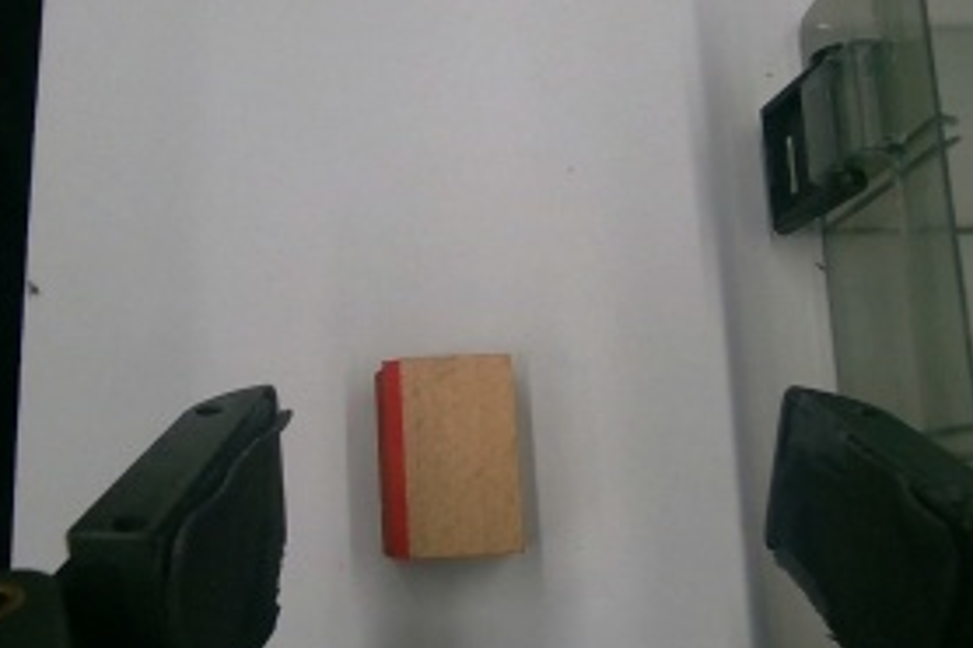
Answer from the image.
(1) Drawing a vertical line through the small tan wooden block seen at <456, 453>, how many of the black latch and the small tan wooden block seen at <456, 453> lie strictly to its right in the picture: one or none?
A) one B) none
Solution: A)
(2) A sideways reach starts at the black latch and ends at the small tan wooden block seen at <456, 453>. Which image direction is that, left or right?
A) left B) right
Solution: A)
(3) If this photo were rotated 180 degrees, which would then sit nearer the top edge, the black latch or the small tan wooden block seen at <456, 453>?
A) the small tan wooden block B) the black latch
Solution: A)
